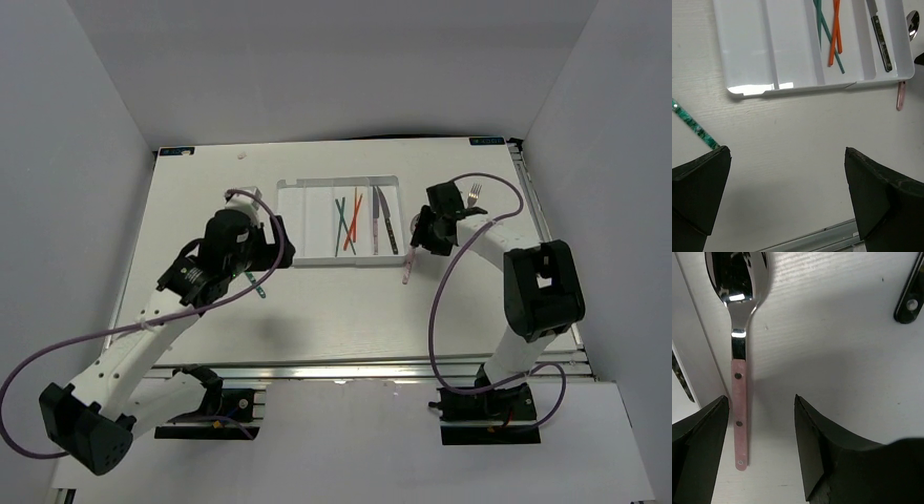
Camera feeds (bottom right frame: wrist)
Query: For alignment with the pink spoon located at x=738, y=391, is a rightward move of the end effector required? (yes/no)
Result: No.
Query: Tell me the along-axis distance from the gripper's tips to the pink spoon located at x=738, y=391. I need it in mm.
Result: 22 millimetres.
